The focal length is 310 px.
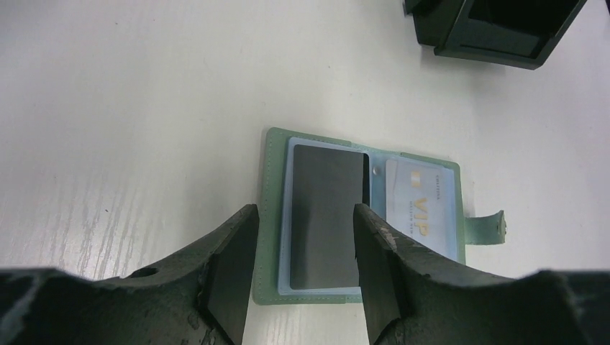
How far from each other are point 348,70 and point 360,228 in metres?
0.142

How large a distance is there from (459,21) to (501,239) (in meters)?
0.159

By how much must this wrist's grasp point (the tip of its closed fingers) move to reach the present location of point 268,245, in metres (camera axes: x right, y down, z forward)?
(-0.022, 0.023, 0.031)

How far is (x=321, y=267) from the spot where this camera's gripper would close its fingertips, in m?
0.052

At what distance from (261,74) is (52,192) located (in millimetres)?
131

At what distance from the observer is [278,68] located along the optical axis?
0.685 ft

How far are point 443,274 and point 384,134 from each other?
17.3cm

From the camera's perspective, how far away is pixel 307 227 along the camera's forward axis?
18.6cm

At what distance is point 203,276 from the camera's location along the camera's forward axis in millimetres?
73

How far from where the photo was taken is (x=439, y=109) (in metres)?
0.258

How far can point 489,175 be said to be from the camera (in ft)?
0.871

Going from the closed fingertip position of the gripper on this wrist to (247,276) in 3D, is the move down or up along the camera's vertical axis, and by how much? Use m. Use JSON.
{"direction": "down", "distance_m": 0.021}

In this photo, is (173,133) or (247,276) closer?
(247,276)

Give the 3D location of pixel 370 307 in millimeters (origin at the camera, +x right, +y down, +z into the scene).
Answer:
(21, 47, 110)

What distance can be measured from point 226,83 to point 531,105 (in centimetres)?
29.8

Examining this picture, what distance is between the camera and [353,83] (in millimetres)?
230

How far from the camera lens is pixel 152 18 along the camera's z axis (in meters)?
0.183

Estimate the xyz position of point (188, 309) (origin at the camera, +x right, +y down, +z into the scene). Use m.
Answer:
(-0.024, 0.027, 0.062)

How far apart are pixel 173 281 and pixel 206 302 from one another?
0.040 feet

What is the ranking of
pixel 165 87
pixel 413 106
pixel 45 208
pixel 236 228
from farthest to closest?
pixel 413 106 > pixel 165 87 > pixel 45 208 > pixel 236 228

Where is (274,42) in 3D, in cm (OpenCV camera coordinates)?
(-2.4, -9.0, 21.1)

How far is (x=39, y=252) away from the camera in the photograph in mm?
143

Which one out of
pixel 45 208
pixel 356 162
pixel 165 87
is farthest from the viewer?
pixel 356 162

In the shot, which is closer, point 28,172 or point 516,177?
point 28,172

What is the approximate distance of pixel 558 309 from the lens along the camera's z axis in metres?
0.032

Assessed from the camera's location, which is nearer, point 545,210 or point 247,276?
point 247,276

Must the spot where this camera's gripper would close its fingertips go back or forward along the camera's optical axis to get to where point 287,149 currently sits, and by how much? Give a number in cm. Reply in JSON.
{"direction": "forward", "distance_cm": 4.8}
